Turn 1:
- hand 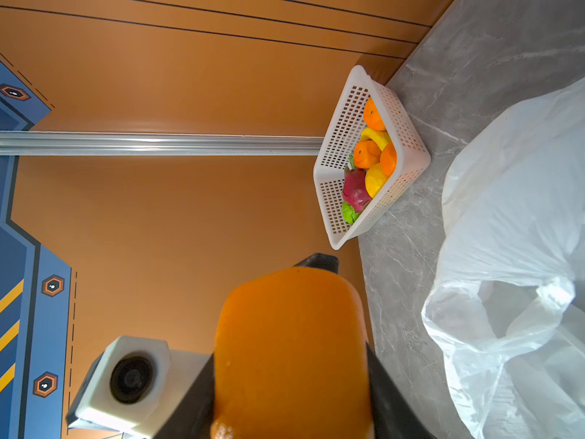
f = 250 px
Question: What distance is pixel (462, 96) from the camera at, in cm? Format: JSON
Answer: {"result_cm": 39.2}

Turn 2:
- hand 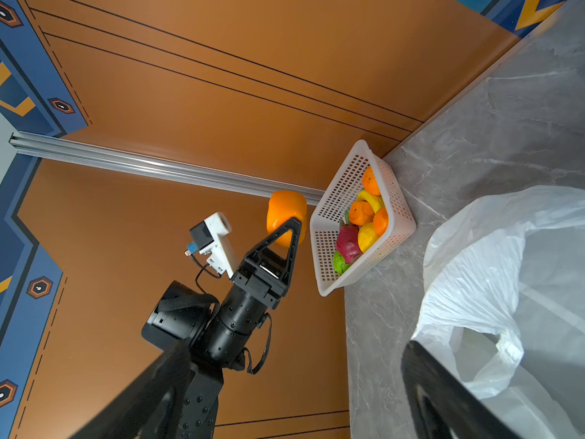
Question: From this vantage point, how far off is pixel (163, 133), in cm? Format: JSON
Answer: {"result_cm": 64.0}

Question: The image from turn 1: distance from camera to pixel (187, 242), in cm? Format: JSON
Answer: {"result_cm": 68.4}

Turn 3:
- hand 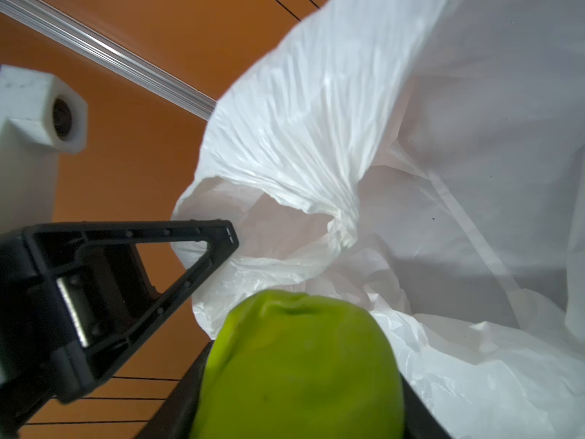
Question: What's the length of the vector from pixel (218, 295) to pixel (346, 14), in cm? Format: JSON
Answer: {"result_cm": 14.7}

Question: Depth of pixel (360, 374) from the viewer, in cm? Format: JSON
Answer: {"result_cm": 6.6}

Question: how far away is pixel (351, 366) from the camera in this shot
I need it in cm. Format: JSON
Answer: {"result_cm": 6.6}

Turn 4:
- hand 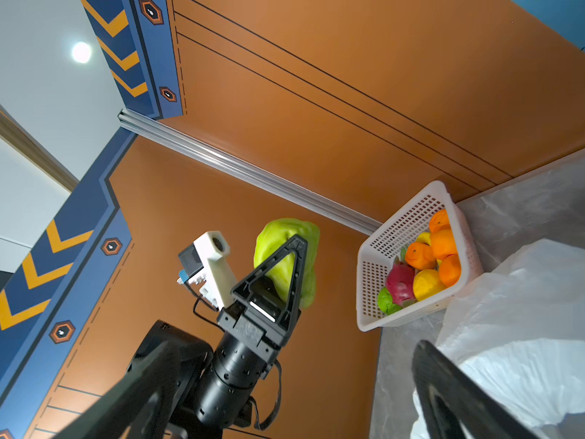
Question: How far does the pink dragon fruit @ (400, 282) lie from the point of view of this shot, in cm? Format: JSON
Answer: {"result_cm": 61.4}

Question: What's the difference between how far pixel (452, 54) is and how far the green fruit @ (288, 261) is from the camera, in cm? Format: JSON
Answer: {"result_cm": 13.3}

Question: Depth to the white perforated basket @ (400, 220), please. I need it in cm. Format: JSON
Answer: {"result_cm": 69.1}

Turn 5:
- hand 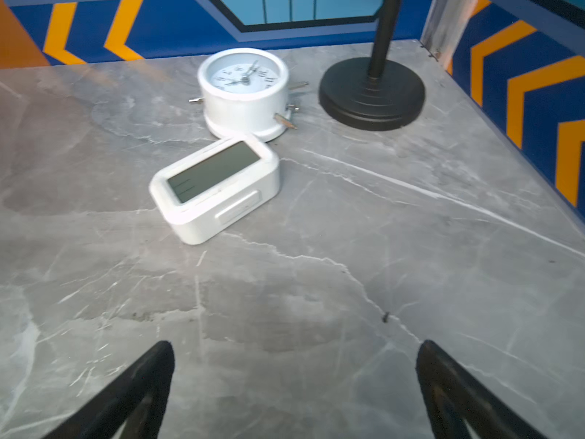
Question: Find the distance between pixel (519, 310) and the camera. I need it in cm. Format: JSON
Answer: {"result_cm": 15.2}

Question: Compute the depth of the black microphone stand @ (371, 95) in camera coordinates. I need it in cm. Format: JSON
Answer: {"result_cm": 24.7}

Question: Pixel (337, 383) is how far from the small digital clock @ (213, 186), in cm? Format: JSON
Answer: {"result_cm": 13.5}

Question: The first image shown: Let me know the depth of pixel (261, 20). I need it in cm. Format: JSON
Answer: {"result_cm": 41.5}

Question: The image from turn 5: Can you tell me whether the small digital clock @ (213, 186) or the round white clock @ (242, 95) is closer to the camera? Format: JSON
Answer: {"result": "small digital clock"}

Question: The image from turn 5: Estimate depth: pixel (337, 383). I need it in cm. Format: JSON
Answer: {"result_cm": 13.5}

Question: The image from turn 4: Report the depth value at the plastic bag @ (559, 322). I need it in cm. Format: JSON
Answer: {"result_cm": 17.9}

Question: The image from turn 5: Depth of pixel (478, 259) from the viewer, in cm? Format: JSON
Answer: {"result_cm": 17.0}

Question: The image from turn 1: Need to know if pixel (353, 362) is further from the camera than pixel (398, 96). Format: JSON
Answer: {"result": false}

